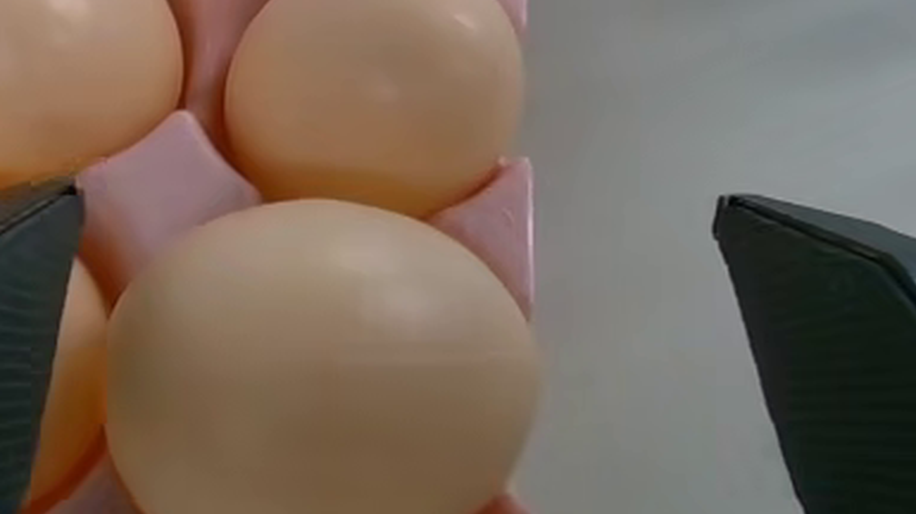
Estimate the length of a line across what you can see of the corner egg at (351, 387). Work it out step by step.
True span: about 4.4 cm
Endpoints: (108, 387), (538, 387)
Span in pixels = 538 - 108 = 430 px
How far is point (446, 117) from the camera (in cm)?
11.9
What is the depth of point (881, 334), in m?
0.072
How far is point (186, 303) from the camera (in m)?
0.091
